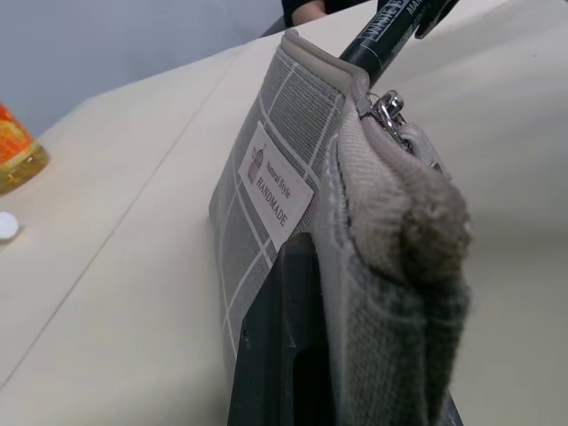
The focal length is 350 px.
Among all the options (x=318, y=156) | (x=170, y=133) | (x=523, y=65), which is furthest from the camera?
(x=170, y=133)

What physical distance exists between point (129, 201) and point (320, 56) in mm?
249

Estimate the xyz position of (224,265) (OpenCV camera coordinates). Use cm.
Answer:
(-3.0, 2.5, 17.6)

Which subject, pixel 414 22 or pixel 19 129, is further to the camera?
pixel 19 129

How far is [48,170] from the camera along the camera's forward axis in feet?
1.552

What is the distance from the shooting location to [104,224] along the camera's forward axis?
30.2cm

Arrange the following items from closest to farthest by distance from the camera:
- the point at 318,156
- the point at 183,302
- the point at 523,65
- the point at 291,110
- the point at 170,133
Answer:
the point at 318,156 < the point at 291,110 < the point at 183,302 < the point at 523,65 < the point at 170,133

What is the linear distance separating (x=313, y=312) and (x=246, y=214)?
0.097 m

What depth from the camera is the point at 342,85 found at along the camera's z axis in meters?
0.108

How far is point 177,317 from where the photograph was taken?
0.606ft

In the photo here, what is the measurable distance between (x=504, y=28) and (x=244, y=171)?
28.3 centimetres

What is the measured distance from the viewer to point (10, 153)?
448 millimetres

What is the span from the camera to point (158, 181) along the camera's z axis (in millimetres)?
325

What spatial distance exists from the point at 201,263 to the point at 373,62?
144 mm

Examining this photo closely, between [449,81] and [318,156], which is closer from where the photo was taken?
[318,156]

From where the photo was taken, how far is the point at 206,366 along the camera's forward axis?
0.503 ft

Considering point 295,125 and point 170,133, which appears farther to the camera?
point 170,133

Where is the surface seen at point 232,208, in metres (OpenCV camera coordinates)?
(-0.026, -0.004, 0.176)

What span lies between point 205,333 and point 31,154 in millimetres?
454

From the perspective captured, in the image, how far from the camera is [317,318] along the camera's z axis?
2.42 inches

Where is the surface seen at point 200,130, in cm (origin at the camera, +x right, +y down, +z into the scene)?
(-9.2, -9.4, 38.3)

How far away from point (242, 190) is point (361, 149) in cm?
10.0

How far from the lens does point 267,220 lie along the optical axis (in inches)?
5.36
